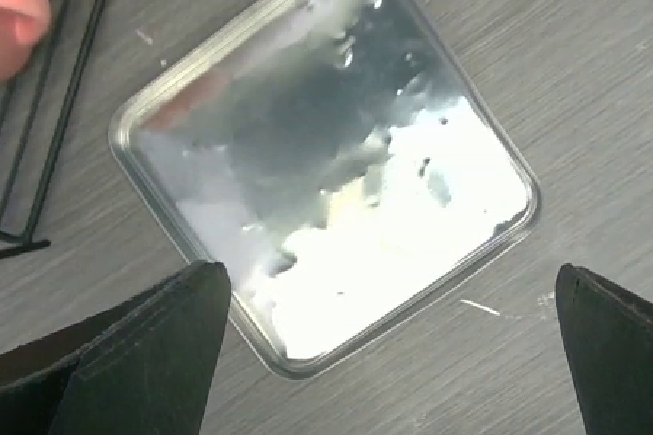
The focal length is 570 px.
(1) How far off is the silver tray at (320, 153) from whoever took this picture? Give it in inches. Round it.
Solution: I'd estimate 13 in.
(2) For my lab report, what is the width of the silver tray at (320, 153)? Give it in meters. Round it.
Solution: Close to 0.19 m.
